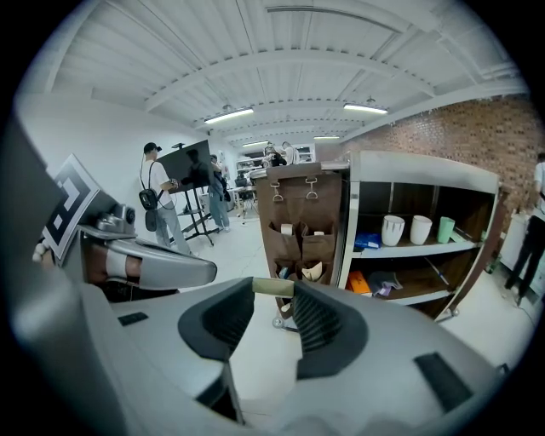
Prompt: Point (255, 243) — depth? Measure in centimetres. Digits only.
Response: 207.7

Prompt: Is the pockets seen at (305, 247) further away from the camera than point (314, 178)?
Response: Yes

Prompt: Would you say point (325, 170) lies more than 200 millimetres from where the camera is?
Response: Yes

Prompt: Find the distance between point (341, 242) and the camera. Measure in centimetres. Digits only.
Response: 40.2

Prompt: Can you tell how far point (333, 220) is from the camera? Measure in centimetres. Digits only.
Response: 37.6

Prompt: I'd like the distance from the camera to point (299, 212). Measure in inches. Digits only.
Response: 15.6

